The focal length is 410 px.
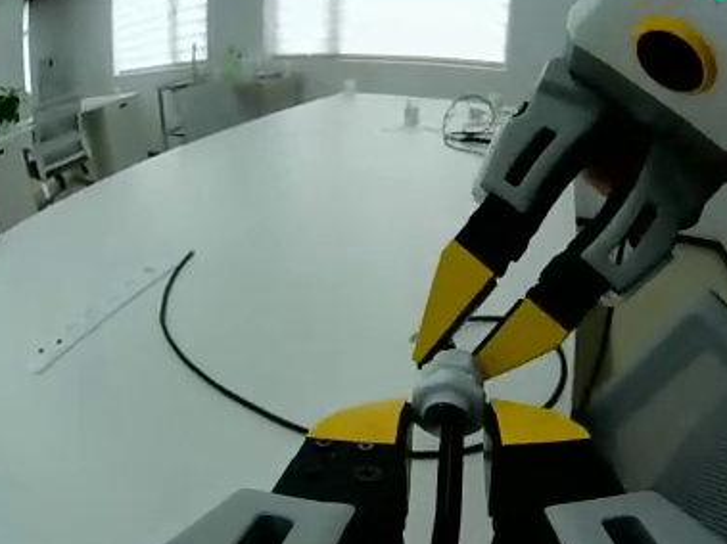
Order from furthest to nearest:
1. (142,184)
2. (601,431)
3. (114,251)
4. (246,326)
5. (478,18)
(478,18)
(142,184)
(114,251)
(246,326)
(601,431)

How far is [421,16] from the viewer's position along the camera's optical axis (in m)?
2.073

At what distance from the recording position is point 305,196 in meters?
0.824

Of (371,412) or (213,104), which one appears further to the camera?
(213,104)

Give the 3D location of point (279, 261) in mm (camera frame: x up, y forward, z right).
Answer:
(14, 610, -129)

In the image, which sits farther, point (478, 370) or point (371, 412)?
point (478, 370)

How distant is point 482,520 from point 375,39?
2.621 meters

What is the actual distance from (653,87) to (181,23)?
4.019 m

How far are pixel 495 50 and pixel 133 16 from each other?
12.505ft

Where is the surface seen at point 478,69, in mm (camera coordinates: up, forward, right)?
(1160, 2046, 631)

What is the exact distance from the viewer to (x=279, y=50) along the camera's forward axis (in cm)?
264.3

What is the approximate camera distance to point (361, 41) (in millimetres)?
2328

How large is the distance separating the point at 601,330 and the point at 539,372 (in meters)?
1.411

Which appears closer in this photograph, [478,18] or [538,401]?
[538,401]

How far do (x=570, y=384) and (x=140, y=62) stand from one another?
15.159 feet

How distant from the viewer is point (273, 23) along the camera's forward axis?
2.546 metres

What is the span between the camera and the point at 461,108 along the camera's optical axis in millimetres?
1644

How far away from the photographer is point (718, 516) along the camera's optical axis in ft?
0.507

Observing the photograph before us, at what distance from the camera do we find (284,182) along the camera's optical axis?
35.09 inches

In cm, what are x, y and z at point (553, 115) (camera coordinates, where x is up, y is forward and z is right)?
(6.0, 13.6, 7.2)

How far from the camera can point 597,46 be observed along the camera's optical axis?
0.102m

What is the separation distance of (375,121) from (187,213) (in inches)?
34.62

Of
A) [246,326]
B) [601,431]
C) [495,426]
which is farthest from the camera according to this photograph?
[246,326]
